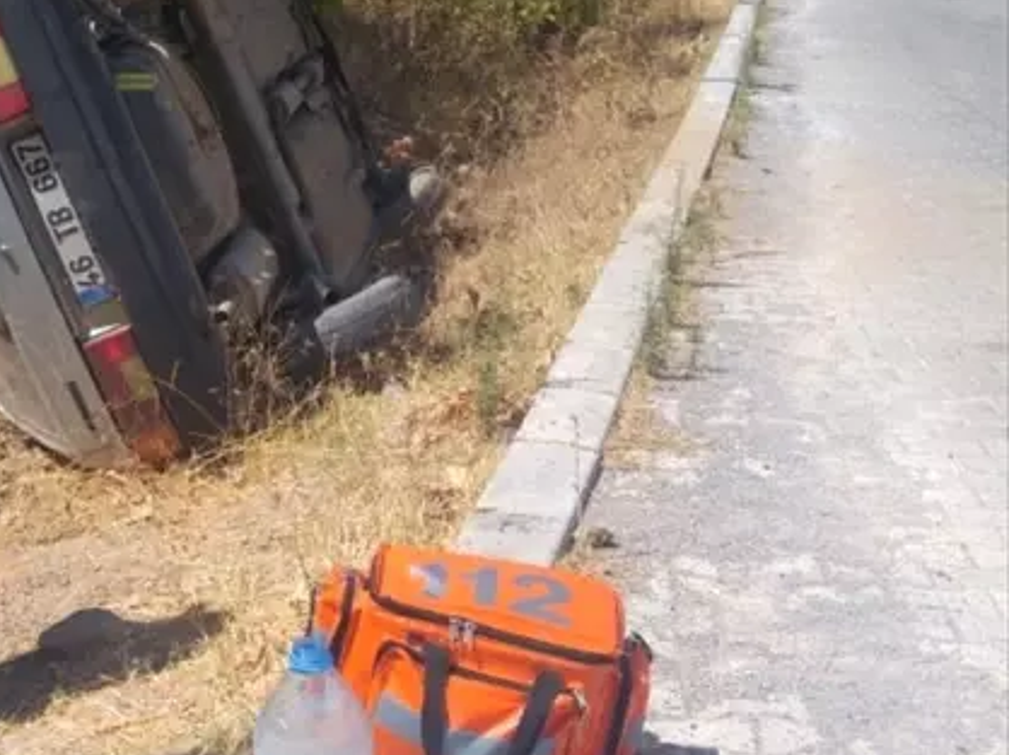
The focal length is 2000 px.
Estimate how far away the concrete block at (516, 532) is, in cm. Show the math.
Opposite edges: (458, 534), (569, 538)
True size ≈ 29.4 cm
Apparent size = sqrt((569 - 458)^2 + (538 - 534)^2) = 111 px
Depth = focal length * true size / apparent size = 2000 * 29.4 / 111 = 529.7 cm
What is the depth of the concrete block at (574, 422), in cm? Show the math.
Opposite edges: (528, 410), (612, 422)
True size ≈ 27.0 cm
Apparent size = sqrt((612 - 528)^2 + (422 - 410)^2) = 85 px
Depth = focal length * true size / apparent size = 2000 * 27.0 / 85 = 635.3 cm
